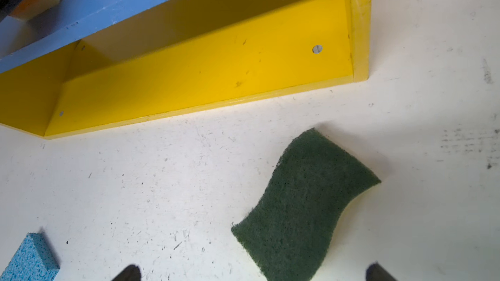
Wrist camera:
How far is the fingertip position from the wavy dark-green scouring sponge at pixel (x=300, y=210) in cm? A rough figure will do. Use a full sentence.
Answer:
The distance from the fingertips to the wavy dark-green scouring sponge at pixel (x=300, y=210) is 10 centimetres.
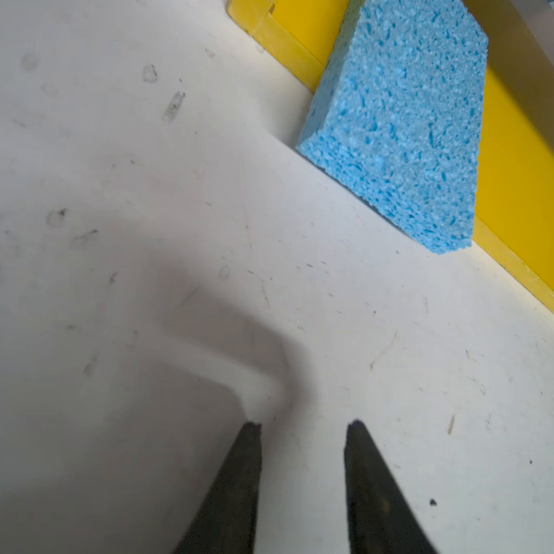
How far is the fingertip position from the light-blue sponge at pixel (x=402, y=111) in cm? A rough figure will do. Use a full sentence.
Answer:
The distance from the fingertips to the light-blue sponge at pixel (x=402, y=111) is 11 centimetres.
